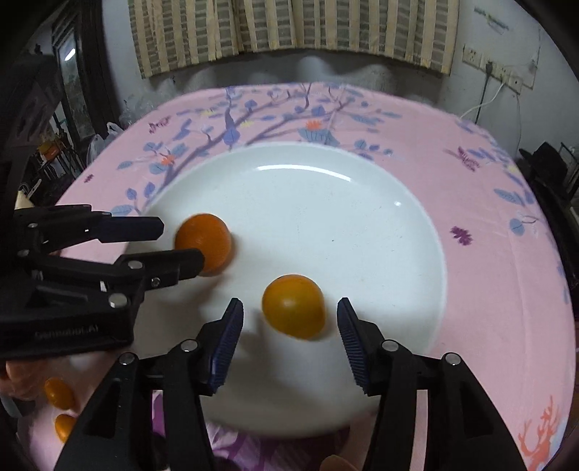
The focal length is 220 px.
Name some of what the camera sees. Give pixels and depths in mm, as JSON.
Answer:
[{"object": "lighter orange fruit", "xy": [293, 306], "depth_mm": 118}, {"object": "mandarin", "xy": [204, 242], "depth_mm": 146}]

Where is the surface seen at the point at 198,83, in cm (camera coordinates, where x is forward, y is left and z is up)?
(82.9, 46.7, 82.0)

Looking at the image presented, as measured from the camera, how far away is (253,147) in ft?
0.743

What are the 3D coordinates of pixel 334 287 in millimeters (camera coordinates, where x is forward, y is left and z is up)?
(162, -33, -30)

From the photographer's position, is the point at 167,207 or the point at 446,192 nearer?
the point at 167,207

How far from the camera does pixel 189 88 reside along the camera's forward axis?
85.6cm

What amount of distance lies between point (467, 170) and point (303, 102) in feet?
1.031

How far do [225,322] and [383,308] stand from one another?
11.0cm

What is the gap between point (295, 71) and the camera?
72.6cm

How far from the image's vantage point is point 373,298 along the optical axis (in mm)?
153

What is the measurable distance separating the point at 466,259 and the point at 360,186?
0.423ft

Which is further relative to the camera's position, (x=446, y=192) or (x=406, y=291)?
(x=446, y=192)

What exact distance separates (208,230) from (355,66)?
3.029ft

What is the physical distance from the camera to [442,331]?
0.435 ft

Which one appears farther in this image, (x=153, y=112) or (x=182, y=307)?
(x=153, y=112)

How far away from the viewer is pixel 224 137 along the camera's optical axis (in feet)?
1.006

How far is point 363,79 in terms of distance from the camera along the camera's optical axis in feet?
2.251

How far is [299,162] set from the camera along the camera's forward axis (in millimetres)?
227
